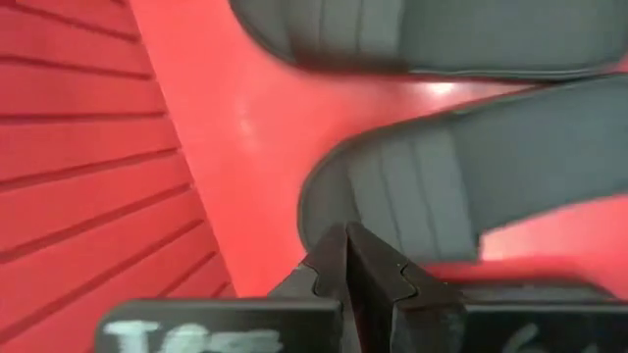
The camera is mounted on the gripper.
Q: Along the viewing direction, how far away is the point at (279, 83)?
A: 25.4 centimeters
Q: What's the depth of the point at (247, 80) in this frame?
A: 25.8 centimeters
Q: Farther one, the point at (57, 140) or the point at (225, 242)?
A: the point at (225, 242)
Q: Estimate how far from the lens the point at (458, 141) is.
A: 20.9 centimeters
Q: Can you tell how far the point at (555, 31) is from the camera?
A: 18.2 centimeters
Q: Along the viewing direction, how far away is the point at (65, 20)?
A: 20.2 centimeters
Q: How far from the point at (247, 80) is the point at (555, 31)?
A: 20.8 centimeters
